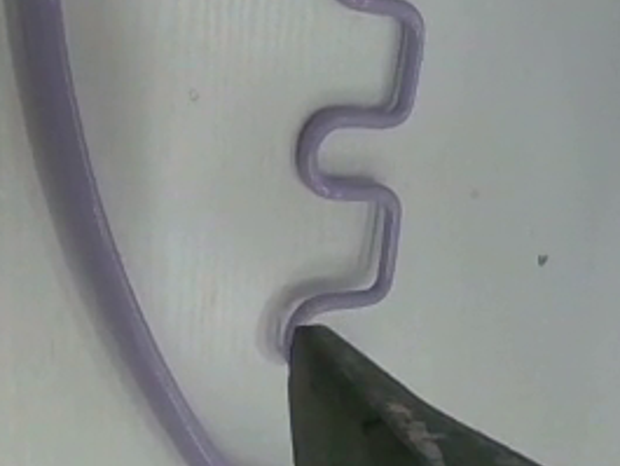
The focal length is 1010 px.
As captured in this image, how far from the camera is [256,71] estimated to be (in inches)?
9.62

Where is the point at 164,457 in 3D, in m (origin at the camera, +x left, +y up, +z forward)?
(0.037, -0.056, 0.252)

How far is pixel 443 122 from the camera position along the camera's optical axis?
28.9 centimetres

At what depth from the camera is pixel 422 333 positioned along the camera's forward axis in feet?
0.991

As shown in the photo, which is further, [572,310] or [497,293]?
[572,310]

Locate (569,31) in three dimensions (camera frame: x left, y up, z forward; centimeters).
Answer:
(-7.4, 5.9, 31.4)

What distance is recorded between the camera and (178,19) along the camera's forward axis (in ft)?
0.746

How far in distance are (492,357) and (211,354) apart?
10.6 centimetres

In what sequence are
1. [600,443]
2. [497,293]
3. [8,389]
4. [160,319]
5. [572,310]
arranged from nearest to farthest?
1. [8,389]
2. [160,319]
3. [497,293]
4. [572,310]
5. [600,443]

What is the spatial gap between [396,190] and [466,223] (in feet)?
0.100

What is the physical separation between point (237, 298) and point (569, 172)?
0.125 meters

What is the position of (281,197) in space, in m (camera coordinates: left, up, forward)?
(0.008, 0.009, 0.258)

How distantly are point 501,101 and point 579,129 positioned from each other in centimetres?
3.7

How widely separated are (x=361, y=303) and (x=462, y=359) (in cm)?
5.0

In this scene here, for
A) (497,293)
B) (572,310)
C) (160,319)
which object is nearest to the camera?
(160,319)

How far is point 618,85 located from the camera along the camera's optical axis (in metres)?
0.335

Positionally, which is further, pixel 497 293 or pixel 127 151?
pixel 497 293

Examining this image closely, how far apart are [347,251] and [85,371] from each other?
0.081 m

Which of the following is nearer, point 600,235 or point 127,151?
point 127,151

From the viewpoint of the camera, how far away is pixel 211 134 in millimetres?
240

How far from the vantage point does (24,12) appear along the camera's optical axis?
0.665 ft

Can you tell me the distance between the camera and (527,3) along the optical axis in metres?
0.300

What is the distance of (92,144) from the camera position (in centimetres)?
22.0
